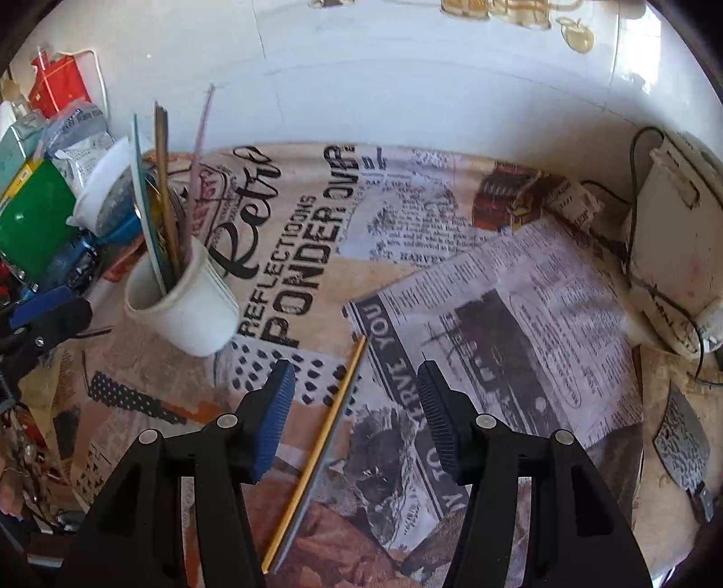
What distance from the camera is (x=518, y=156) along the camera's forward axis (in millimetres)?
292

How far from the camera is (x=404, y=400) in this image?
21.4cm

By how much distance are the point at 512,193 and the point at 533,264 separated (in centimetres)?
13.1

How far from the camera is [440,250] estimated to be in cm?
29.1

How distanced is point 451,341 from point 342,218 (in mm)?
195

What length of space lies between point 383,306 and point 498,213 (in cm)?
20.5

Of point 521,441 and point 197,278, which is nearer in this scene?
point 521,441

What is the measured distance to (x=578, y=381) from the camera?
0.637 feet

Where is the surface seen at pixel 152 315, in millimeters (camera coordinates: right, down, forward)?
(-155, 13, 175)

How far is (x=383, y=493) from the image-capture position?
17.5 cm

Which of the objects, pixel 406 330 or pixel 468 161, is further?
pixel 468 161

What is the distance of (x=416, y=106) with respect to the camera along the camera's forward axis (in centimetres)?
28.1

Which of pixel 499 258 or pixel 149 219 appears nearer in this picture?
pixel 149 219

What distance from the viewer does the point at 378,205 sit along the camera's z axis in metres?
0.340

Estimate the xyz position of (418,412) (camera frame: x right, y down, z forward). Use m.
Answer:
(0.052, 0.090, 0.205)

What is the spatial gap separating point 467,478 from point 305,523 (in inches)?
6.99

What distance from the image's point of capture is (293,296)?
0.279 metres

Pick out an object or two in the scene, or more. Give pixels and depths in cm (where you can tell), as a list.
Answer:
- single yellow chopstick (316,452): 19.7 cm
- cleaver (683,448)
